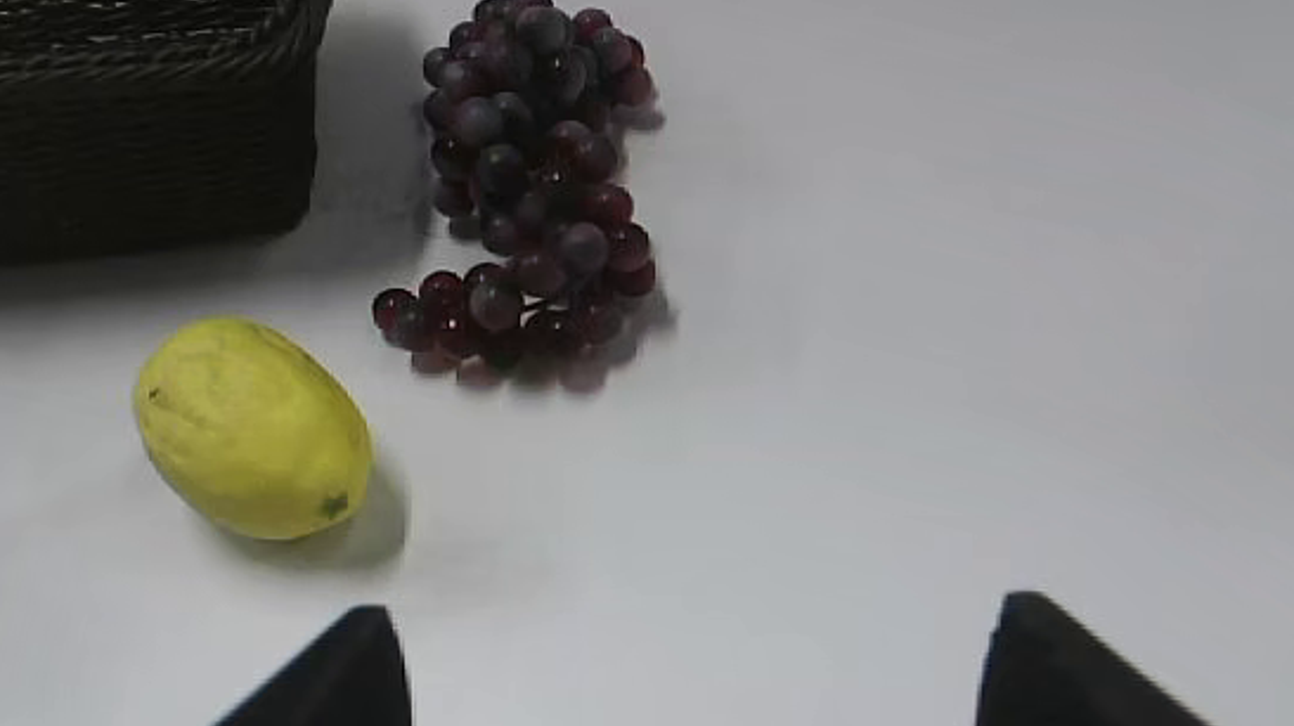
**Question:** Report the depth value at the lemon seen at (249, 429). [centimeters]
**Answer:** 36.3 centimeters.

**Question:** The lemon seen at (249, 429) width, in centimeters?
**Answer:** 8.2 centimeters.

